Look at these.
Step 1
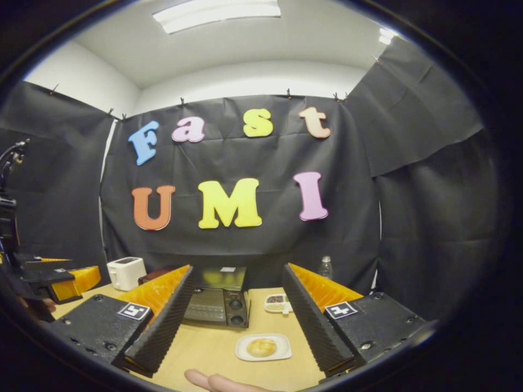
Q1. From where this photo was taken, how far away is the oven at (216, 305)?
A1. 39.3 cm

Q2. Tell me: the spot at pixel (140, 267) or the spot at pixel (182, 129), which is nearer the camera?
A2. the spot at pixel (140, 267)

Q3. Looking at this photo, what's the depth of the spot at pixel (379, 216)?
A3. 91.9 cm

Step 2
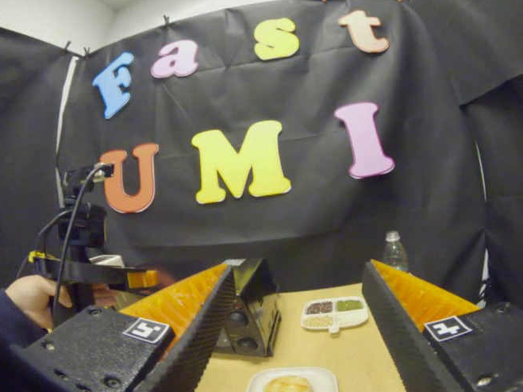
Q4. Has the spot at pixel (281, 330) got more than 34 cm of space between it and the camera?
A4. yes

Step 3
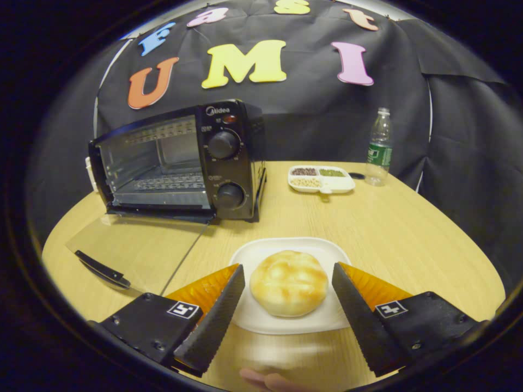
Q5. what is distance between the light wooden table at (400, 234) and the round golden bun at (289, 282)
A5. 21.7 cm

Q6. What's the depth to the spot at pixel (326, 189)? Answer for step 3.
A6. 34.1 cm

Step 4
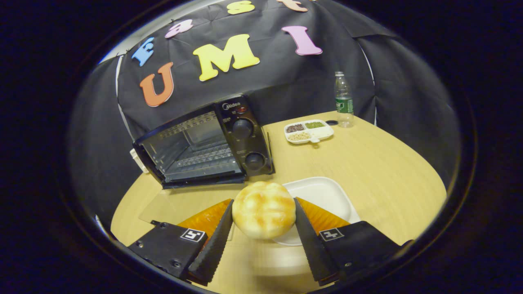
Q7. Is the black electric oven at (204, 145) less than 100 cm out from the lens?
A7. yes

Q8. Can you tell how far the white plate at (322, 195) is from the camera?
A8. 20.5 cm

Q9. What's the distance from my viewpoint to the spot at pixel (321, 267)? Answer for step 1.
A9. 59.2 cm

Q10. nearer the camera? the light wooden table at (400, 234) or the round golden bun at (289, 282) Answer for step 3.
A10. the round golden bun

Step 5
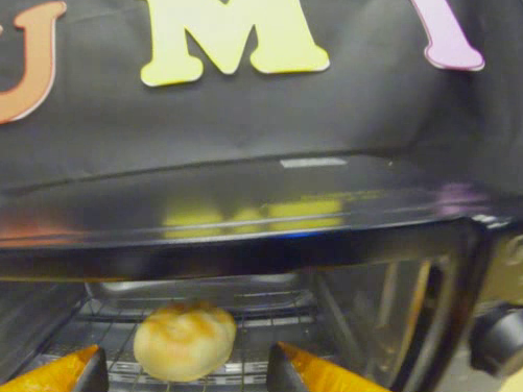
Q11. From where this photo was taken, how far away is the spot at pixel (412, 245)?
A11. 9.9 cm

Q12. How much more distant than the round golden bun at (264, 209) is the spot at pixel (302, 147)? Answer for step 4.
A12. 26.2 cm

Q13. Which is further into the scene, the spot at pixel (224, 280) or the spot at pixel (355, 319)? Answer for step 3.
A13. the spot at pixel (224, 280)

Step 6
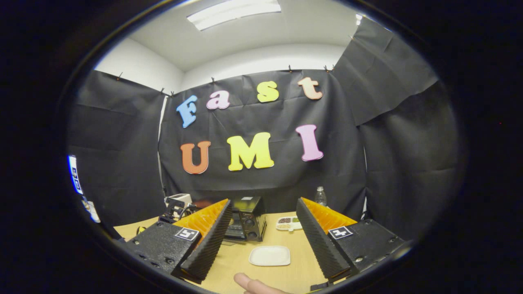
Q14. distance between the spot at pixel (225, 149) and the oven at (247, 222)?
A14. 73.1 cm

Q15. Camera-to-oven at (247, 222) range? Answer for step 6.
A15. 41.8 cm

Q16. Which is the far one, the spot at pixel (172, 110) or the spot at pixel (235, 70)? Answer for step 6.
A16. the spot at pixel (235, 70)

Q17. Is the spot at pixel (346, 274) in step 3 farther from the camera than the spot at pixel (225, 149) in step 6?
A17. no

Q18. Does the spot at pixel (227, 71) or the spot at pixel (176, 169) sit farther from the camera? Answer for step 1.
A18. the spot at pixel (227, 71)

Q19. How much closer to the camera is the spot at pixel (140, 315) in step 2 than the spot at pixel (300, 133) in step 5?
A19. 48.7 cm

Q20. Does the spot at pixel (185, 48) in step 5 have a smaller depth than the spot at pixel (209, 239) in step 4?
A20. no

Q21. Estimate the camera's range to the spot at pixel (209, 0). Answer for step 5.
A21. 55.7 cm

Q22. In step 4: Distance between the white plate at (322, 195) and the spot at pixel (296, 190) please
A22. 5.5 cm

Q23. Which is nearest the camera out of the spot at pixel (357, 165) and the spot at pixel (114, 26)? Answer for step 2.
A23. the spot at pixel (357, 165)

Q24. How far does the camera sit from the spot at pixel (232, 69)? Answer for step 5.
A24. 56.5 cm

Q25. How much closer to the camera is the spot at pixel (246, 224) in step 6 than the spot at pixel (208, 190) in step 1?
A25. 56.4 cm

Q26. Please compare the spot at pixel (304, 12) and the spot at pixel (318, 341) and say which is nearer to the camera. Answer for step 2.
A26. the spot at pixel (318, 341)

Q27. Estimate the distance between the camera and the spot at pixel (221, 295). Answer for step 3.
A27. 9.4 cm

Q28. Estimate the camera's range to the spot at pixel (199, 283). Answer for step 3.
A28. 10.9 cm

